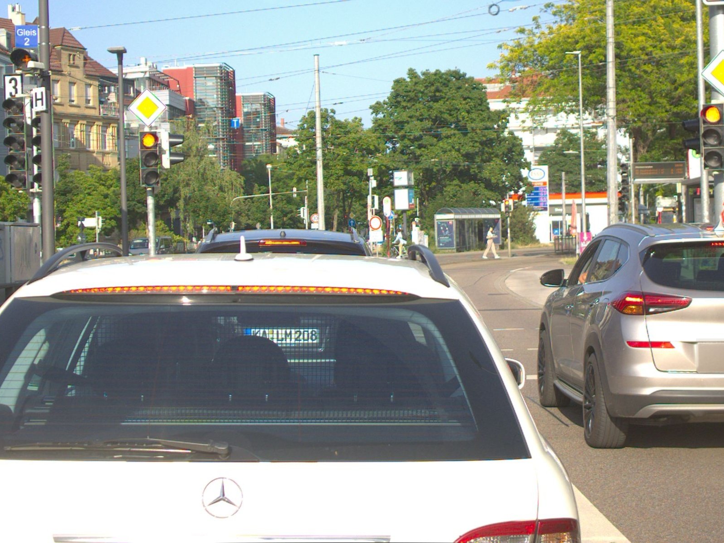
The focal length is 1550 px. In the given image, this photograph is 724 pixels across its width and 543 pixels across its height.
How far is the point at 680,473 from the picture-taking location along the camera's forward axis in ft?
33.7

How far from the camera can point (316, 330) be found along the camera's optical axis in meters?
3.57

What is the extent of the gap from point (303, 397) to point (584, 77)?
216 feet

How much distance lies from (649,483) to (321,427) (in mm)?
6924

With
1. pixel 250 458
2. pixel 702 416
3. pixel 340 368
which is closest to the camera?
pixel 250 458

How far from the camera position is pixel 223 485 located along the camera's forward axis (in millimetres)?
3306

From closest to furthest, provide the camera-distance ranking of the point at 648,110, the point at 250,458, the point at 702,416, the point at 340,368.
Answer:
1. the point at 250,458
2. the point at 340,368
3. the point at 702,416
4. the point at 648,110

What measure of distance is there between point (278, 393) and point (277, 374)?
0.21 ft

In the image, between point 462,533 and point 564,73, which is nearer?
point 462,533

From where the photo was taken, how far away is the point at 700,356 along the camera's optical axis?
1047 centimetres

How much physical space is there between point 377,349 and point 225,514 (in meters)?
0.58

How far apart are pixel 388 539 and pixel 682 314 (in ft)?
24.5

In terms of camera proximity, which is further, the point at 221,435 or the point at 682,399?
the point at 682,399

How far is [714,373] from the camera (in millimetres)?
10431

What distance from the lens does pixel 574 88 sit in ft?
225

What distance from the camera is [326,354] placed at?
352 cm

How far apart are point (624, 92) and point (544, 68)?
5.18 metres

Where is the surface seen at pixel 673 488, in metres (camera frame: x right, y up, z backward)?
(1.94, -1.34, -9.67)

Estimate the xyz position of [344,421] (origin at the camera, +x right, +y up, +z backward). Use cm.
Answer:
(-4, -34, -348)

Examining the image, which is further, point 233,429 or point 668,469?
point 668,469

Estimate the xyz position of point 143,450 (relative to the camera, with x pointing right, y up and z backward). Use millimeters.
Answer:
(-479, -390, -3394)

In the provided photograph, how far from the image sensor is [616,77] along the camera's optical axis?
67919 millimetres

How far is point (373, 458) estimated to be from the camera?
132 inches
